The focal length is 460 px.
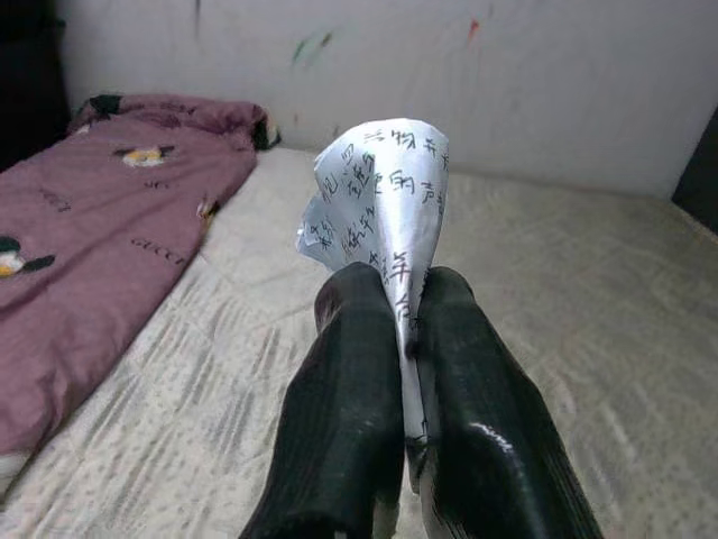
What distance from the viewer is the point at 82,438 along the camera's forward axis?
474mm

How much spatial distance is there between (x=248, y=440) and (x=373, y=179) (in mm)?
462

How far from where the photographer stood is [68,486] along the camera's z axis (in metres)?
0.43

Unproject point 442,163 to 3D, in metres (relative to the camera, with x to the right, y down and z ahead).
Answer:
(0.018, -0.022, 0.095)

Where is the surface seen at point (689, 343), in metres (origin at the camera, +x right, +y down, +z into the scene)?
(0.546, 0.124, 0.750)

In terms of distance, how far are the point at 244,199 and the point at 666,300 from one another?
86.2 centimetres

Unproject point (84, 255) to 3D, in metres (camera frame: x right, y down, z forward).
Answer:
(-0.418, -0.019, 0.693)

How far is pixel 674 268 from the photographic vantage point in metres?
0.96

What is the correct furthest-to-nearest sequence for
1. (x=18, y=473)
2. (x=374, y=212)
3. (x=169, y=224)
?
(x=169, y=224) > (x=18, y=473) > (x=374, y=212)

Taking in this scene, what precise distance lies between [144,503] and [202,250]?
1.488 ft

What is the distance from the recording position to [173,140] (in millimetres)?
1106

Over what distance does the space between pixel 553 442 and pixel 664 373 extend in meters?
0.76

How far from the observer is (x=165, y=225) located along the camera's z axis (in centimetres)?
80.5

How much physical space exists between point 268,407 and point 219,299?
22.3cm

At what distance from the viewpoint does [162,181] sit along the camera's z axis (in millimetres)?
941

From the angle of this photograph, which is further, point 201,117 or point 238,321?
point 201,117

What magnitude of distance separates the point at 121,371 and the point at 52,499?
0.16 m

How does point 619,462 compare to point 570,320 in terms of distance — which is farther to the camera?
point 570,320

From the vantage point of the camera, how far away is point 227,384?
0.55 m

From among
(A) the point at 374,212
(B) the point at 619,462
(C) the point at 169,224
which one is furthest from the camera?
(C) the point at 169,224

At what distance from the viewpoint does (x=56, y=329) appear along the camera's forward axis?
55.2 cm

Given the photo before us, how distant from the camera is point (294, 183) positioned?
3.562 feet

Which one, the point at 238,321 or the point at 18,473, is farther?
the point at 238,321
